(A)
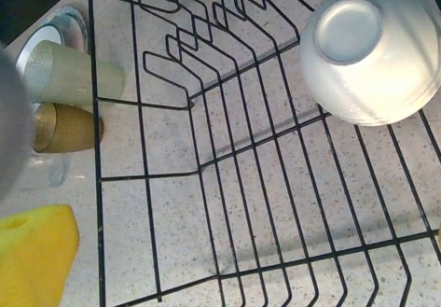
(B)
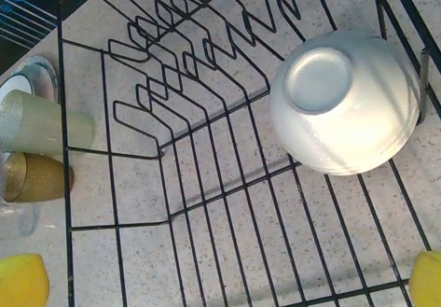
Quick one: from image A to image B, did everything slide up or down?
down

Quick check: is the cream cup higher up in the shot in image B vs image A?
no

